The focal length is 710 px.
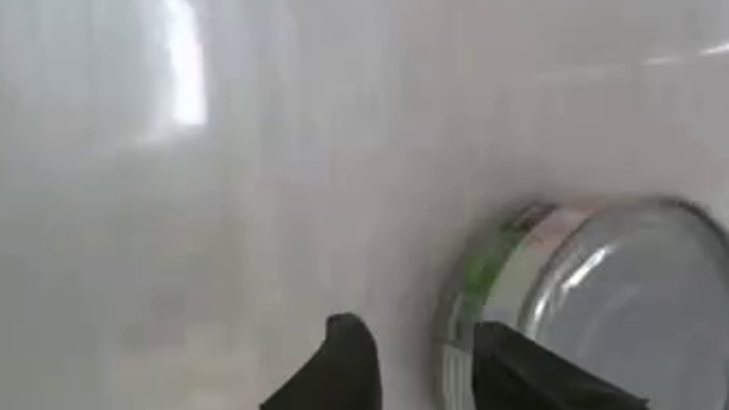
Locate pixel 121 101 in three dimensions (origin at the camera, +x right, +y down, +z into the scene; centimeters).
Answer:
(-5.1, -2.2, 14.8)

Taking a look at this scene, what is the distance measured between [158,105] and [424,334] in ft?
0.296

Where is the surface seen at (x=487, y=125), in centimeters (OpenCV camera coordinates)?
(3.4, -2.2, 19.4)

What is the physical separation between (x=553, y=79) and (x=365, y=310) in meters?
0.087

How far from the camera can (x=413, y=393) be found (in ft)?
0.614

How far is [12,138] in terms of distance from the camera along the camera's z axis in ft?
0.455

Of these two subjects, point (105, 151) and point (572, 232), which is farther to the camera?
point (572, 232)

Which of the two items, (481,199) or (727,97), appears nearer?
(481,199)

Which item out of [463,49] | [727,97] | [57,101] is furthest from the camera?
[727,97]

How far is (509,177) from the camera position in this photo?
198mm

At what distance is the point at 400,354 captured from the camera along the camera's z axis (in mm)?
185

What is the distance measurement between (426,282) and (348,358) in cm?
10.1

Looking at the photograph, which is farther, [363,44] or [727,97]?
[727,97]

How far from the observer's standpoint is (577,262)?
0.170 meters

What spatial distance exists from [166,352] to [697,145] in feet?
0.603

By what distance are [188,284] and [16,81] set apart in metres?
0.054

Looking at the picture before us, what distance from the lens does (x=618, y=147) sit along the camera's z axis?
218 mm

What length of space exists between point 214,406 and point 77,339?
3.5cm

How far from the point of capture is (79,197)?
0.476ft

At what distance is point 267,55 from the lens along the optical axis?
6.40 inches

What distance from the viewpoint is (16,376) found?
0.141 metres

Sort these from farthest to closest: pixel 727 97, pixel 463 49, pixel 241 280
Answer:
pixel 727 97 → pixel 463 49 → pixel 241 280

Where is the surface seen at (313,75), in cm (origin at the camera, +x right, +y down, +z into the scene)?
(-1.2, -3.1, 16.8)
